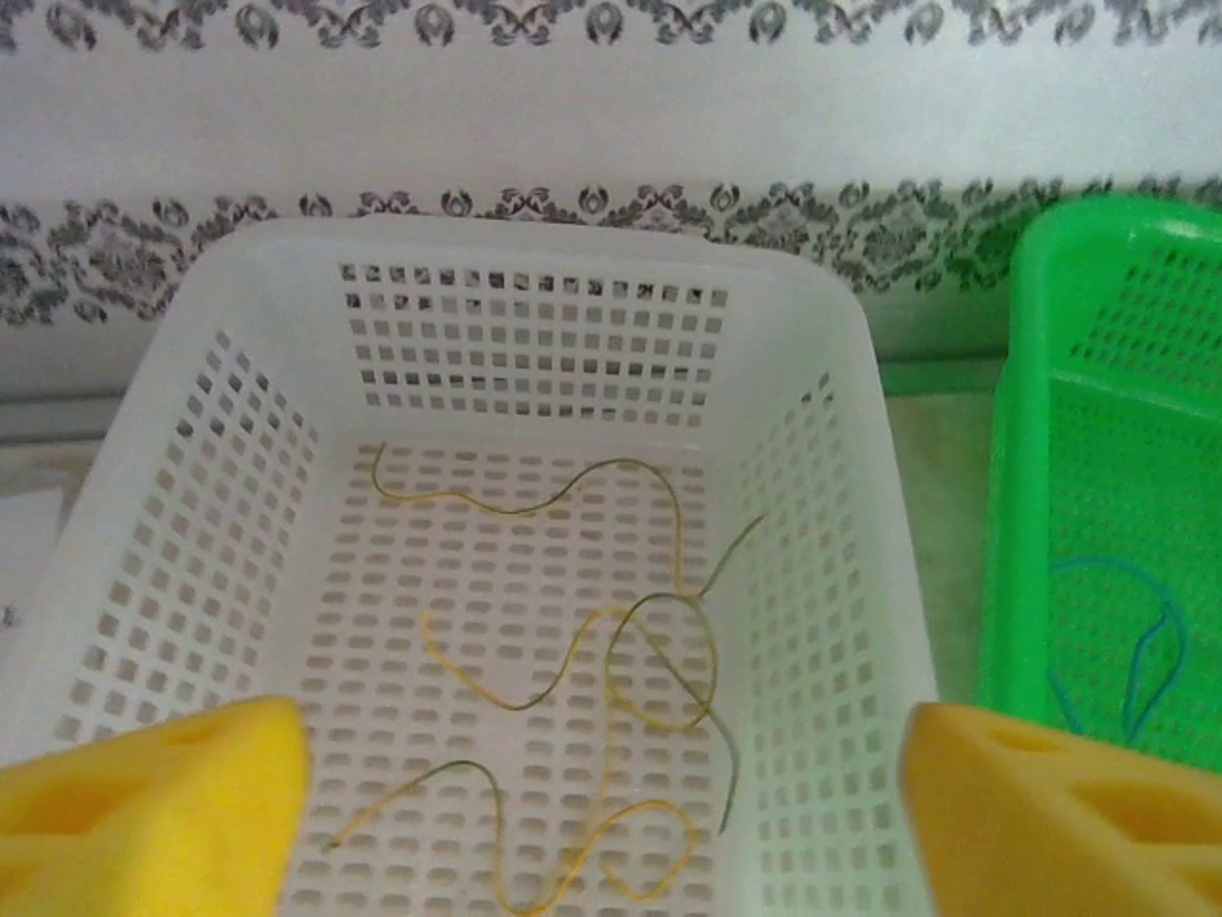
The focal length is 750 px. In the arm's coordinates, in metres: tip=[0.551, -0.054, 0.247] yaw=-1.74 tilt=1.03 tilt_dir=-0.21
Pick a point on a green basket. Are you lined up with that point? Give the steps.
Green basket: at (1104, 495)
Where the gripper would land if it went straight down: (556, 878)
Error right in the image: about 0.268 m
Error up in the image: about 0.172 m
Image right, in the arm's axes = (cos(yaw), sin(yaw)) = (cos(-1.74), sin(-1.74)) = (-0.168, -0.986)
Image up, in the arm's axes = (-sin(yaw), cos(yaw)) = (0.986, -0.168)
Move = error right * image right + error up * image up = 0.268 * (-0.168, -0.986) + 0.172 * (0.986, -0.168) = (0.125, -0.293) m
New position = tip + move = (0.551, -0.054) + (0.125, -0.293) = (0.676, -0.347) m
Distance to move = sqrt(0.125^2 + (-0.293)^2) = 0.319 m
Lined up (within 0.02 m)? 0.319 >= 0.02, so no
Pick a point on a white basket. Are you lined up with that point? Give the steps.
White basket: at (231, 564)
Where the gripper would land if it went straight down: (556, 878)
Error right in the image: about -0.132 m
Error up in the image: about 0.103 m
Image right, in the arm's axes = (cos(yaw), sin(yaw)) = (cos(-1.74), sin(-1.74)) = (-0.168, -0.986)
Image up, in the arm's axes = (-sin(yaw), cos(yaw)) = (0.986, -0.168)
Move = error right * image right + error up * image up = -0.132 * (-0.168, -0.986) + 0.103 * (0.986, -0.168) = (0.124, 0.113) m
New position = tip + move = (0.551, -0.054) + (0.124, 0.113) = (0.675, 0.059) m
Distance to move = sqrt(0.124^2 + 0.113^2) = 0.168 m
Lined up (within 0.02 m)? 0.168 >= 0.02, so no
